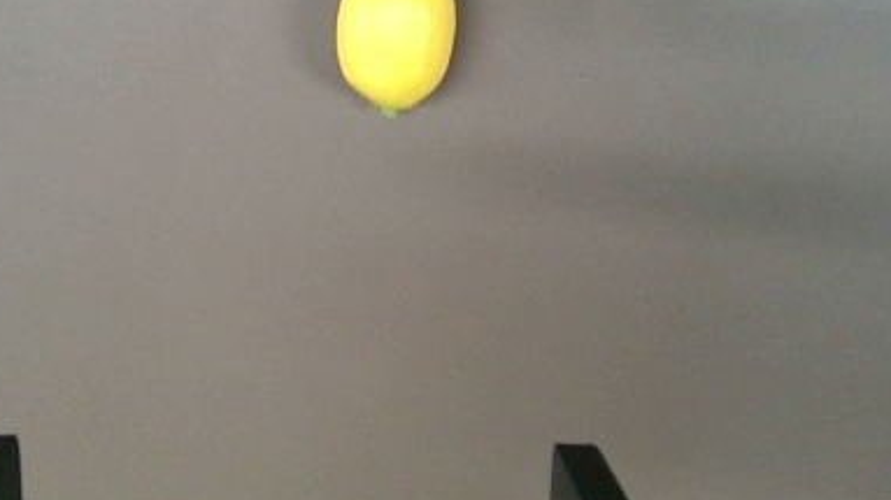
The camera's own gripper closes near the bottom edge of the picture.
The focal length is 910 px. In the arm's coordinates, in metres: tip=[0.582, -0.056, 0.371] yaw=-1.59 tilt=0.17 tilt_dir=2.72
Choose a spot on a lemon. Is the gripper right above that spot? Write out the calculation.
Lemon: at (396, 10)
Going straight down, the gripper lands at: (370, 97)
Gap right in the image ≈ 0.016 m
Gap up in the image ≈ 0.055 m
Image right, in the arm's axes = (cos(yaw), sin(yaw)) = (cos(-1.59), sin(-1.59)) = (-0.019, -1.000)
Image up, in the arm's axes = (-sin(yaw), cos(yaw)) = (1.000, -0.019)
Move = gap right * image right + gap up * image up = 0.016 * (-0.019, -1.000) + 0.055 * (1.000, -0.019) = (0.055, -0.017) m
Goal = tip + move = (0.582, -0.056) + (0.055, -0.017) = (0.637, -0.073) m
Length of the move = sqrt(0.055^2 + (-0.017)^2) = 0.058 m
Lined up (within 0.02 m)? 0.058 >= 0.02, so no
